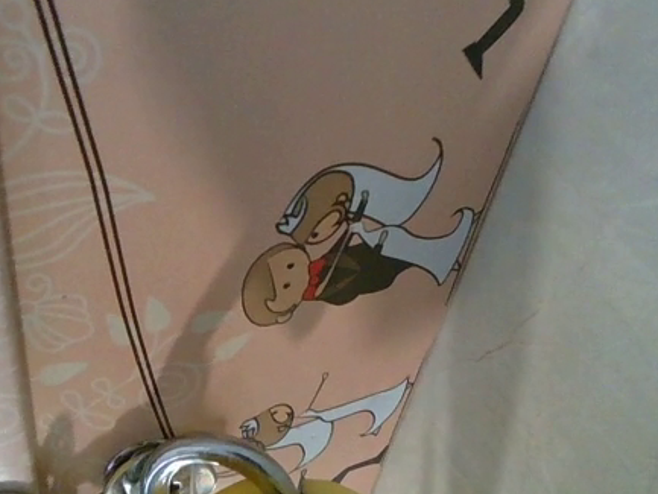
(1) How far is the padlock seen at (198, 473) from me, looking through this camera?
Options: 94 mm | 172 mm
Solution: 94 mm
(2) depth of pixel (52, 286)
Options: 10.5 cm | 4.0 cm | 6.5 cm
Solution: 6.5 cm
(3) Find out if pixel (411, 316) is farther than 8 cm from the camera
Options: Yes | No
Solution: Yes
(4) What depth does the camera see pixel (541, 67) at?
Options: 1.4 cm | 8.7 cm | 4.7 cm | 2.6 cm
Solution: 8.7 cm
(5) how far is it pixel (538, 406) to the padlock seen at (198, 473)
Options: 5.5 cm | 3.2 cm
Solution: 5.5 cm
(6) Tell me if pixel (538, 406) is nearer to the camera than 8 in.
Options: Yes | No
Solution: Yes
